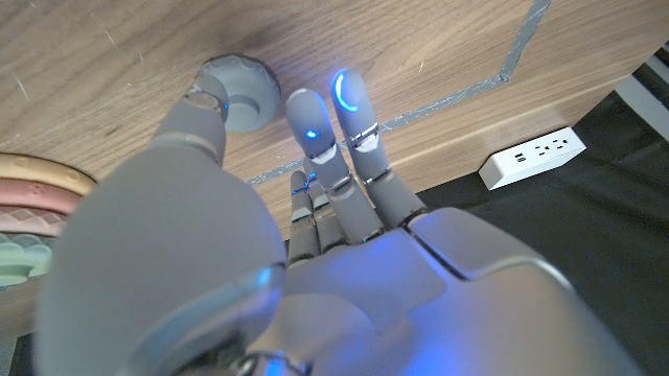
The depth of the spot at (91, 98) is 0.160m.
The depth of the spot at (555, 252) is 0.406m.
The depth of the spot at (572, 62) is 0.267m.
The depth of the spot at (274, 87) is 0.175m.
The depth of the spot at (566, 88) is 0.309m.
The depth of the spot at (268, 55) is 0.168m.
